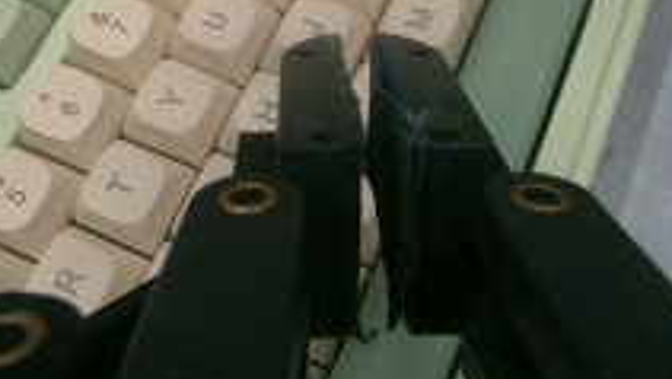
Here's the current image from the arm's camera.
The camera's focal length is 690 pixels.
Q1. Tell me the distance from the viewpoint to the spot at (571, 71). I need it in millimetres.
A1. ~132 mm.

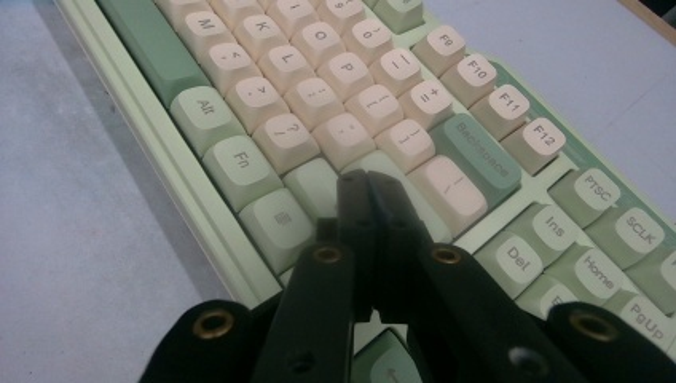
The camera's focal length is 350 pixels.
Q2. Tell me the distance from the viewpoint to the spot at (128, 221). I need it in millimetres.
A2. ~120 mm.

